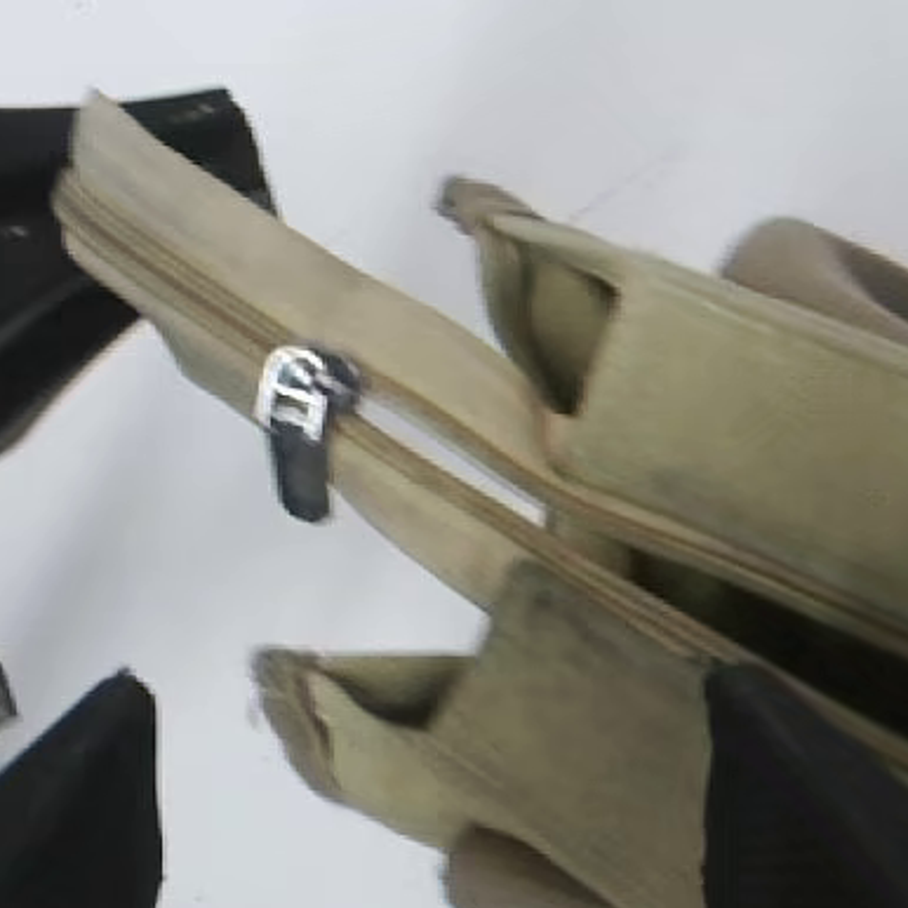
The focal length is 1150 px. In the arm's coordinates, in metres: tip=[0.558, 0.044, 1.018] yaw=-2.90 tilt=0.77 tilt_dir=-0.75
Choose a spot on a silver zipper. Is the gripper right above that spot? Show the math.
Silver zipper: at (309, 386)
Spot straight below the gripper: (815, 753)
Error right in the image ≈ -0.031 m
Error up in the image ≈ 0.053 m
Image right, in the arm's axes = (cos(yaw), sin(yaw)) = (cos(-2.90), sin(-2.90)) = (-0.971, -0.239)
Image up, in the arm's axes = (-sin(yaw), cos(yaw)) = (0.239, -0.971)
Move = error right × image right + error up × image up = -0.031 × (-0.971, -0.239) + 0.053 × (0.239, -0.971) = (0.043, -0.044) m
Goal = tip + move = (0.558, 0.044) + (0.043, -0.044) = (0.601, 0.000) m
Length of the move = √(0.043² + (-0.044)²) = 0.062 m
Lined up (within 0.02 m)? 0.062 ≥ 0.02, so no
